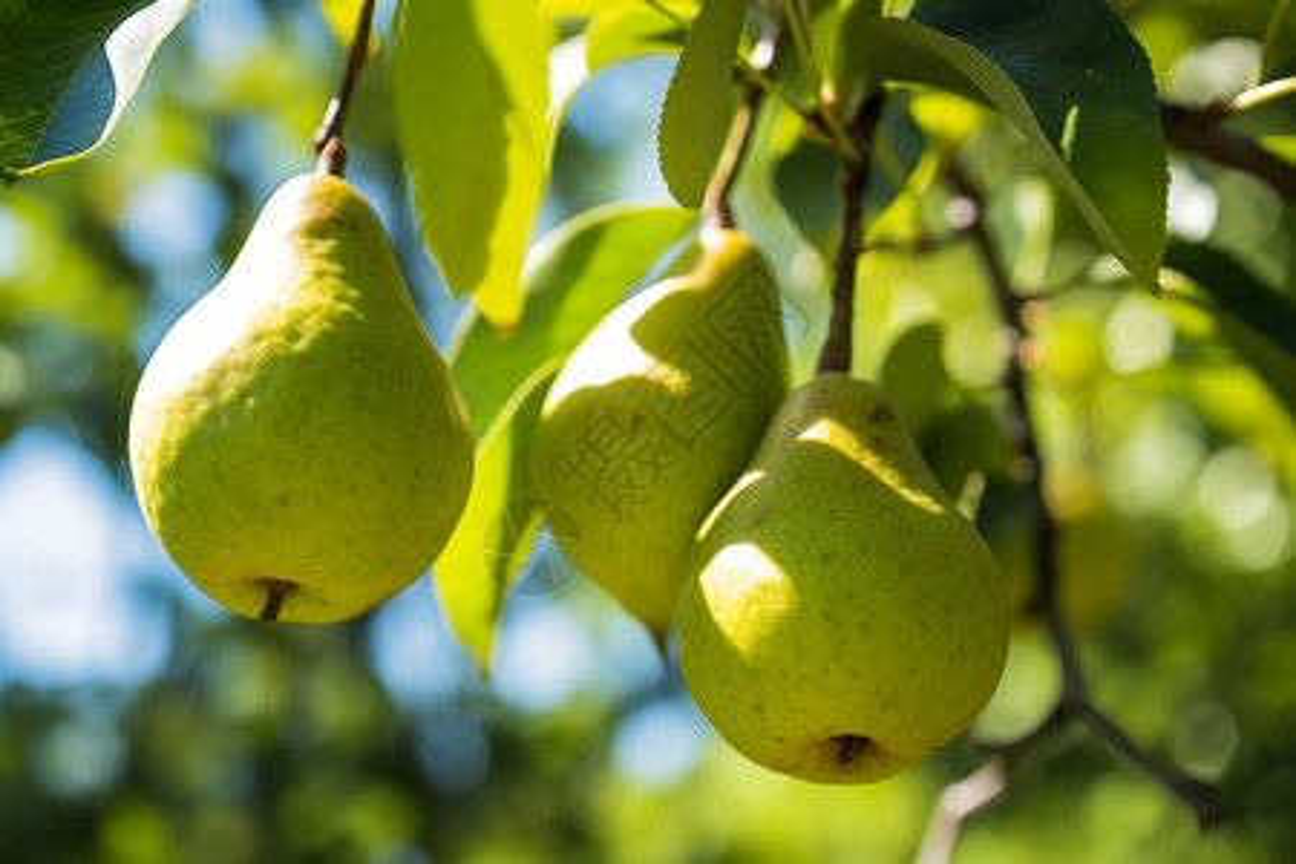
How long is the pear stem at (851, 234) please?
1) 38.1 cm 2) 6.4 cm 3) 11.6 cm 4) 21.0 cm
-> 2
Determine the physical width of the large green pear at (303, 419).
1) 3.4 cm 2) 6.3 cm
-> 2
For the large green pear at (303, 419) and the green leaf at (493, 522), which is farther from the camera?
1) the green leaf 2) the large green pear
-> 1
